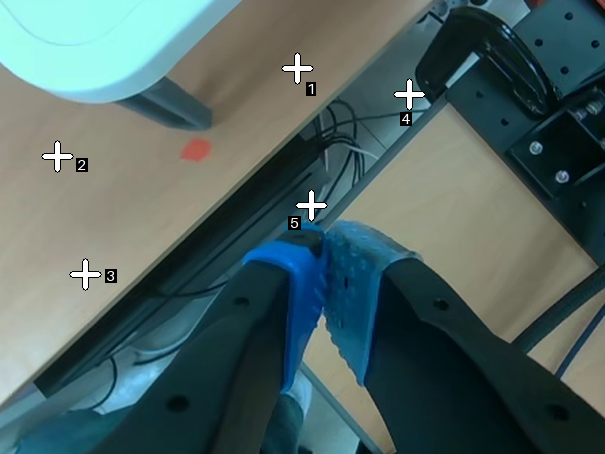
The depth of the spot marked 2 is 489 mm.
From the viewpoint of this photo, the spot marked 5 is 1070 mm away.
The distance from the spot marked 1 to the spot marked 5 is 610 mm.
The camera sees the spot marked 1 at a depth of 467 mm.
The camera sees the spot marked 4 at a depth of 1059 mm.
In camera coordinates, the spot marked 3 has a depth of 489 mm.
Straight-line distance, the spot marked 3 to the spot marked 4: 767 mm.
